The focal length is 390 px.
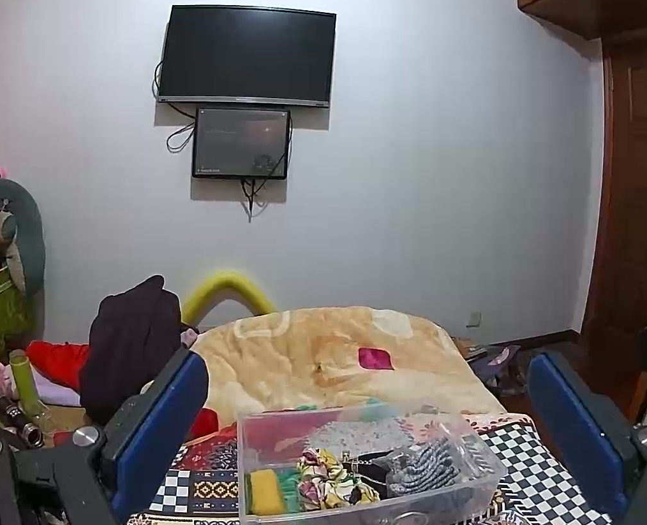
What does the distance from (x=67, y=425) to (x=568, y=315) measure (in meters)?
2.700

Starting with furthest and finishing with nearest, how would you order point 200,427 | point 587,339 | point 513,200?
point 587,339 → point 513,200 → point 200,427

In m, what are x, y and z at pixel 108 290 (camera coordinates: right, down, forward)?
(-0.989, 0.138, 1.599)

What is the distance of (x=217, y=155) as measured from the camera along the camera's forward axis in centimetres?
150.9

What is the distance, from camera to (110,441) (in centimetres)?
7.9

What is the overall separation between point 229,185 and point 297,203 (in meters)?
0.306

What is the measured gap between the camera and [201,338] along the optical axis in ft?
3.350

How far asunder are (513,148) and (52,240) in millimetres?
2351

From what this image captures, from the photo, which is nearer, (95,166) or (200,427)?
(200,427)

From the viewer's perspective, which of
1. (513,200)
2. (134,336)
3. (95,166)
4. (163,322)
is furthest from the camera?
(513,200)

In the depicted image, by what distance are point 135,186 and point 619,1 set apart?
2.503 metres

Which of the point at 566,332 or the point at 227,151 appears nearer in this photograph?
the point at 227,151

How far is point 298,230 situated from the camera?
1.726 m

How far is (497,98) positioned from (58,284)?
236.8 centimetres

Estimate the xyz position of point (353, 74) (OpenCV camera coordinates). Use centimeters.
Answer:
(11.8, -84.3, 161.2)

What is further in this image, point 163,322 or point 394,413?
point 163,322

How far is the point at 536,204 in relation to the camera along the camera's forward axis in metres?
1.960

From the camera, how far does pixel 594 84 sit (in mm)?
1872

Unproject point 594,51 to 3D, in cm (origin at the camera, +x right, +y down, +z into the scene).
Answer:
(172.2, -137.3, 181.4)

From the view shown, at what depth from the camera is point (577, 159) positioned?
1965 mm

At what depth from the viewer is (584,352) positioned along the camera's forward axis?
2086 mm

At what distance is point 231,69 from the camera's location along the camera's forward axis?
1439 millimetres

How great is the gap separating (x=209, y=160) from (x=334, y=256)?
0.696 metres
